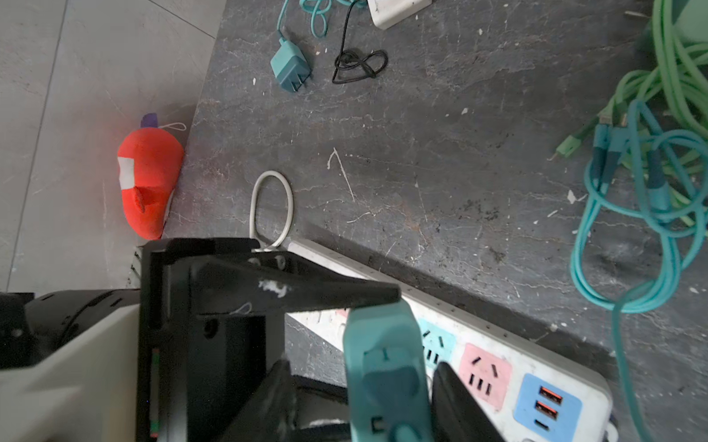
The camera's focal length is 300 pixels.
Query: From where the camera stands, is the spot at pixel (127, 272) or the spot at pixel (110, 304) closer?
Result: spot at pixel (110, 304)
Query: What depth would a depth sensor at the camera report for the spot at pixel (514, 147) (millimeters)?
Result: 245
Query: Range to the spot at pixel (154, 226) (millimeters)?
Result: 571
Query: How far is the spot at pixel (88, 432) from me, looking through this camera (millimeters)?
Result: 91
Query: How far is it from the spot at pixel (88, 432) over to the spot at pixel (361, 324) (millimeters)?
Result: 83
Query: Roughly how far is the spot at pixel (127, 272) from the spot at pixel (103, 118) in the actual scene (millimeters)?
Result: 311
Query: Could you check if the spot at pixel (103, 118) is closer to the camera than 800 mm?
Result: Yes.
